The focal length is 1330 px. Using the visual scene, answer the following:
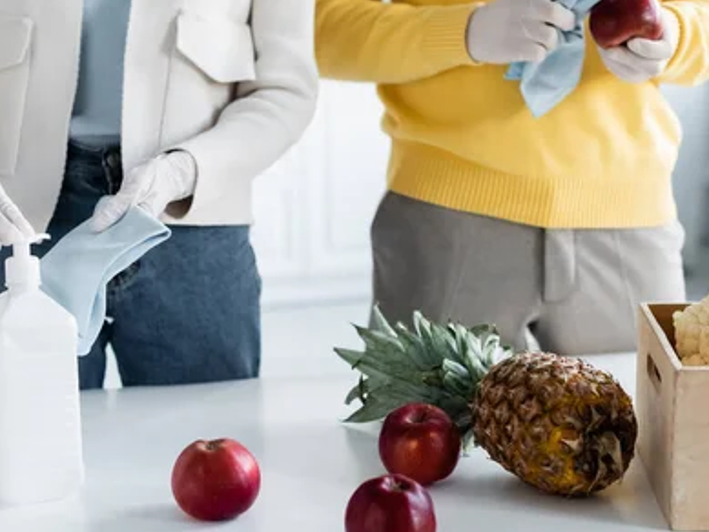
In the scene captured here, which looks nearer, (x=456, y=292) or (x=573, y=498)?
(x=573, y=498)

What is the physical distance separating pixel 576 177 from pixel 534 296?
0.16 m

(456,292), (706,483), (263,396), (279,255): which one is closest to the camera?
(706,483)

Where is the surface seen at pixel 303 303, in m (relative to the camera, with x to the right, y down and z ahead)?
(-0.16, 0.12, 4.14)

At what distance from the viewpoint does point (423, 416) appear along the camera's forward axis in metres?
1.15

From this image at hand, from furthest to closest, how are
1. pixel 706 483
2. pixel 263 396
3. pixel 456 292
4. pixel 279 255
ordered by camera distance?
pixel 279 255 > pixel 456 292 > pixel 263 396 > pixel 706 483

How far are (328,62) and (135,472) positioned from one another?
76cm

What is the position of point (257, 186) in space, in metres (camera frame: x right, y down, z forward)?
(-0.29, -0.24, 3.99)

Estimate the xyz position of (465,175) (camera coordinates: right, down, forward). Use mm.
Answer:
(138, -112, 1647)

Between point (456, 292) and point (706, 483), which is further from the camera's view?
point (456, 292)

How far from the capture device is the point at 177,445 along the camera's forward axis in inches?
48.6

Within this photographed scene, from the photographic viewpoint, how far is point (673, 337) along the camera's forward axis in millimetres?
1180

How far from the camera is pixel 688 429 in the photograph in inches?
40.4

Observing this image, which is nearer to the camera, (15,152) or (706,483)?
(706,483)

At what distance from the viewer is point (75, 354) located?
1.07 m

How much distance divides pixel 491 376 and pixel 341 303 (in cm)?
305

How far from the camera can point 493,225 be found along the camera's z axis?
1.65 meters

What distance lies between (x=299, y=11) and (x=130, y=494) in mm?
625

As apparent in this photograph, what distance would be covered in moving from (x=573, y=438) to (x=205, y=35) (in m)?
0.64

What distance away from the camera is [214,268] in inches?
60.5

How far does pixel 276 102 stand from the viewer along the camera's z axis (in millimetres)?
1480

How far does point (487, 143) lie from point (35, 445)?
2.44ft

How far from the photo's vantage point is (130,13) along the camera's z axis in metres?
1.46
